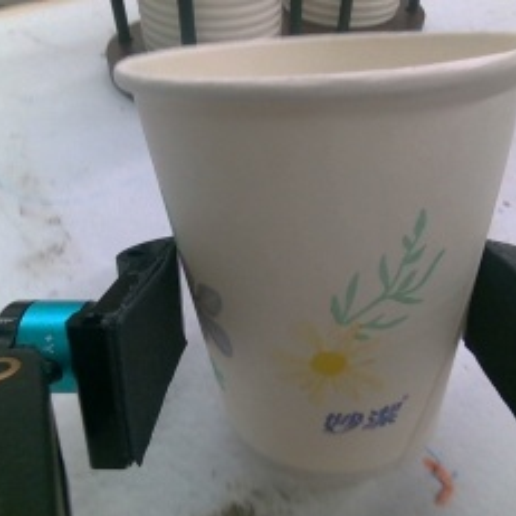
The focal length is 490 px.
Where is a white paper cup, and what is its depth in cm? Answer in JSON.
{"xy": [333, 258], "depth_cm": 6.6}
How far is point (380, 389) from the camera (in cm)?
8.2
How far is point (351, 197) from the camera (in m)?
0.06
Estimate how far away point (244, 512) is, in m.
0.11
